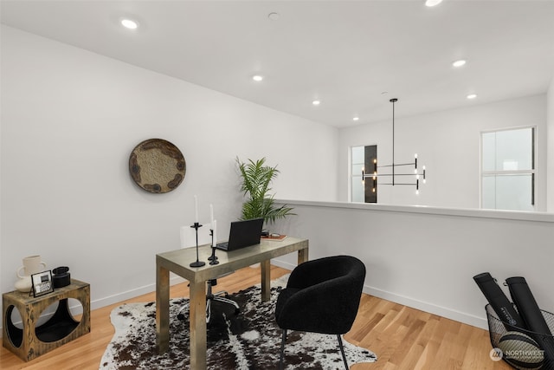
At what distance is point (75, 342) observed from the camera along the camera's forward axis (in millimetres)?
2184

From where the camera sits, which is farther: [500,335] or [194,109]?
[194,109]

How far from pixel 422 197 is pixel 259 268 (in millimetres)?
3390

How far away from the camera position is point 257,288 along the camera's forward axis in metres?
3.18

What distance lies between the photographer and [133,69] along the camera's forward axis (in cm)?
302

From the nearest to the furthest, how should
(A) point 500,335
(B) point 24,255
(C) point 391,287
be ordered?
(A) point 500,335 → (B) point 24,255 → (C) point 391,287

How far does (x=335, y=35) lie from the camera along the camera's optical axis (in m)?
2.41

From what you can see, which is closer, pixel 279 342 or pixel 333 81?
pixel 279 342

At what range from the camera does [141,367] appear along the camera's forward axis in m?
1.84

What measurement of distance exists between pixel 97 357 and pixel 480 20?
12.8 ft

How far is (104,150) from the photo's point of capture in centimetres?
280

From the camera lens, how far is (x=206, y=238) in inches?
108

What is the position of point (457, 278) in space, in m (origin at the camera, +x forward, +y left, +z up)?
(2.47, -1.63, -0.84)

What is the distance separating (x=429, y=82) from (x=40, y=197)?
14.7 feet

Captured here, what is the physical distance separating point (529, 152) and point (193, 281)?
5.27 m

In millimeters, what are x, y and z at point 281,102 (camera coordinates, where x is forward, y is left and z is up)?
(4422, -77, 1327)

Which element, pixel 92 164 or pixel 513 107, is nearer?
pixel 92 164

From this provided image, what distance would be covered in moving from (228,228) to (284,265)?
3.21 ft

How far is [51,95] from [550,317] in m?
4.48

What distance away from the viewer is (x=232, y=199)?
4.01m

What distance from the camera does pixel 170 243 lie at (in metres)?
3.34

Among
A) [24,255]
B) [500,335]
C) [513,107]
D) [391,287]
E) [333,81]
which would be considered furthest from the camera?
[513,107]

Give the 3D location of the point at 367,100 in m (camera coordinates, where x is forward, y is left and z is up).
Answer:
(4.34, -1.43, 1.33)
